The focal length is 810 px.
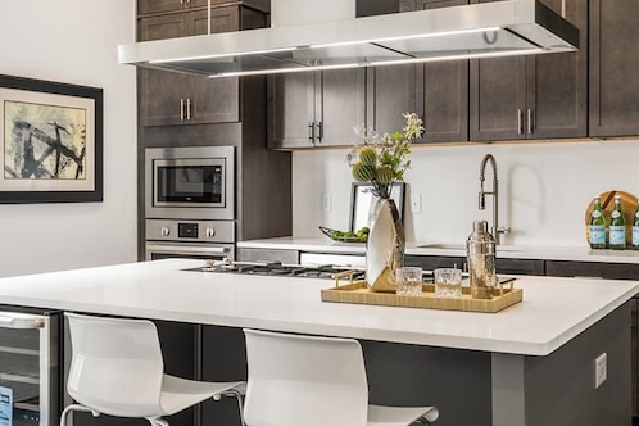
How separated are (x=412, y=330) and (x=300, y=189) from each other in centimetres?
358

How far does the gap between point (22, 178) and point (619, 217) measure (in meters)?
3.37

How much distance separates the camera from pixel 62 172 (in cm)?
499

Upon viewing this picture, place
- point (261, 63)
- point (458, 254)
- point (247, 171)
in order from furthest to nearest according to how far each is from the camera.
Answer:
point (247, 171) > point (458, 254) > point (261, 63)

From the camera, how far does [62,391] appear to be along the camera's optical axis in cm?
279

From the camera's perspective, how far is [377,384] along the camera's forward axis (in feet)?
9.00

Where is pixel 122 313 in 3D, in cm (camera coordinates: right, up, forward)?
(-61, -31, 255)

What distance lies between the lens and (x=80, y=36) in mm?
5155

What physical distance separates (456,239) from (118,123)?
237cm

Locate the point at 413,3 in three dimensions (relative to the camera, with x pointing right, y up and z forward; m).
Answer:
(0.56, 1.25, 4.74)

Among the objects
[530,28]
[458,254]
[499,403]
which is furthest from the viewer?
[458,254]

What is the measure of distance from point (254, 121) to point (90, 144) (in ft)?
3.45

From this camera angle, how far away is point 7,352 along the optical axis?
115 inches

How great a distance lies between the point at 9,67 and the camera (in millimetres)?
4672

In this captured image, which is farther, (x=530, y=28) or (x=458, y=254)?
(x=458, y=254)

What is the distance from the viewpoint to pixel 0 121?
15.0 ft

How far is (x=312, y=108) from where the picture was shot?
5155 mm

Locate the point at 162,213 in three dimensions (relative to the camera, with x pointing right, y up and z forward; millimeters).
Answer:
(-1042, -3, 5399)

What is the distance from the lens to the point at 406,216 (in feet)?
17.0

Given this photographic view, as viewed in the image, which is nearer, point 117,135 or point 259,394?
point 259,394

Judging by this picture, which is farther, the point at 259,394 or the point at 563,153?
the point at 563,153

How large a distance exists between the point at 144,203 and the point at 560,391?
379cm

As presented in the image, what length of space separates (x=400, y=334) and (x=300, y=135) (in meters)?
3.27
